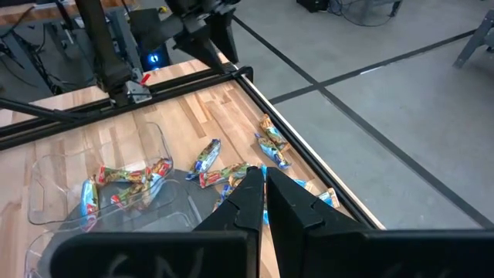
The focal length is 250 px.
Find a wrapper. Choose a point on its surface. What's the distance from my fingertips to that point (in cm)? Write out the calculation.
Where the fingertips would meet: at (269, 179), depth: about 10.9 cm
Wrapper: at (208, 155), depth: about 62.2 cm
Forward = object depth - fingertip depth = 62.2 - 10.9 = 51.3 cm
Right of the fingertips: about -10.1 cm
Down from the fingertips: about 2.8 cm
Straight-line distance = sqrt(forward^2 + right^2 + down^2) = sqrt(51.3^2 + (-10.1)^2 + 2.8^2) = 52.4 cm
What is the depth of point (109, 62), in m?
0.628
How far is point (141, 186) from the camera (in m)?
0.547
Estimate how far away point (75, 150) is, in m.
0.656
